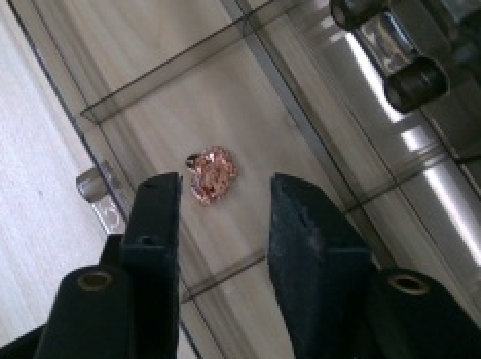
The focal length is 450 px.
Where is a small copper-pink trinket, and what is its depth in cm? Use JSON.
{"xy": [212, 175], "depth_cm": 16.0}
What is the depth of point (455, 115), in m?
0.108
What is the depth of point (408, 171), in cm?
15.7
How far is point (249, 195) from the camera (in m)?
0.162
